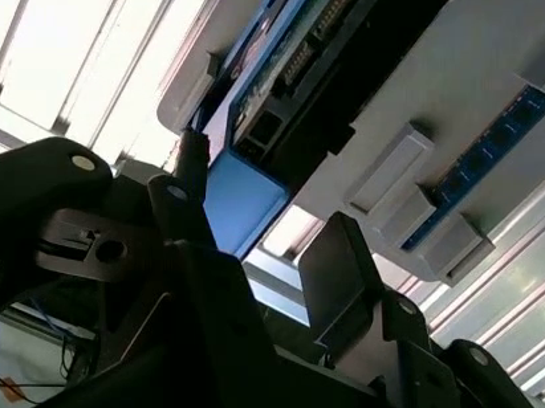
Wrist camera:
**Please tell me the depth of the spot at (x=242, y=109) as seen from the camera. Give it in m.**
0.148 m

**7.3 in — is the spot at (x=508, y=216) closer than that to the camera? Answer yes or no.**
no

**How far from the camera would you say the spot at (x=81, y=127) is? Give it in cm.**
29.0 cm

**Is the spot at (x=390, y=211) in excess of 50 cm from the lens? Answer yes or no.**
no

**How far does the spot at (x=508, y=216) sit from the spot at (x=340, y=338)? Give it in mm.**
244 mm

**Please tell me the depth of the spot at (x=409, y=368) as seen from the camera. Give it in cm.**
9.2 cm

